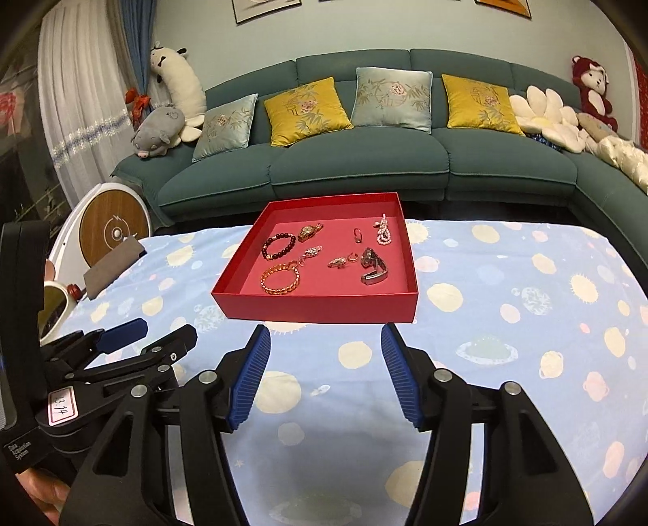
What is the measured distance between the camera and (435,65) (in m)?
1.013

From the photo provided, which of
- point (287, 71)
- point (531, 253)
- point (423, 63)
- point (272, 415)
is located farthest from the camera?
point (287, 71)

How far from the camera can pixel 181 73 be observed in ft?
4.068

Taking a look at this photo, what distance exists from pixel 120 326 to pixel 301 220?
371 millimetres

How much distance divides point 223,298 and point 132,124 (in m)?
1.775

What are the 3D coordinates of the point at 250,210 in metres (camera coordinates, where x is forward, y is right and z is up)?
(1.116, -0.343, 0.242)

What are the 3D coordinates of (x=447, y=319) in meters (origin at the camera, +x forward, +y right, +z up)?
(0.257, 0.142, -0.065)

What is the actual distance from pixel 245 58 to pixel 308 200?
1.642 meters

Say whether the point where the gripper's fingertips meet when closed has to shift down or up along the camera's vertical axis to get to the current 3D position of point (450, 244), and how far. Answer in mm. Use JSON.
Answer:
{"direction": "up", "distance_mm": 65}

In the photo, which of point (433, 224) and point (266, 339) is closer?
point (266, 339)

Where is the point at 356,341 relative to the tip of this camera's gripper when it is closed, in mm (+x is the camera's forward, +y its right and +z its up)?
(131, 34, -49)

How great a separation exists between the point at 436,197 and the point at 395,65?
0.916 m

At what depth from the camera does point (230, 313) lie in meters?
0.304

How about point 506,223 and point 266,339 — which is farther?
point 506,223

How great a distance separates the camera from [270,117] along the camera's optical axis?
119.1 cm

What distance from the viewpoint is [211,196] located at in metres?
1.032

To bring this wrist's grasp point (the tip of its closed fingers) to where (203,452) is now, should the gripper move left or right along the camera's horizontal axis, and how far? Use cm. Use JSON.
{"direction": "left", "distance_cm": 3.1}

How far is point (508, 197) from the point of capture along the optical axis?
79.0cm

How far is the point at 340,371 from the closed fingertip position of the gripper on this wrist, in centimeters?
13.0

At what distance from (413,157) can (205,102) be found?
5.125 ft

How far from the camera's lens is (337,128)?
1.115m

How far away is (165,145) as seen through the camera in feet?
3.598

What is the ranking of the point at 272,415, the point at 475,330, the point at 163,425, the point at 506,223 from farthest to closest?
the point at 506,223 > the point at 475,330 > the point at 272,415 > the point at 163,425

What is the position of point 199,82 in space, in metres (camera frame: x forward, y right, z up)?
(1.364, -0.959, 1.385)

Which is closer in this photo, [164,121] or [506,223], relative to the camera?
[506,223]

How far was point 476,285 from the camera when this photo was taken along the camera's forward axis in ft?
0.929

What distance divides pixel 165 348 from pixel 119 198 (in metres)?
1.272
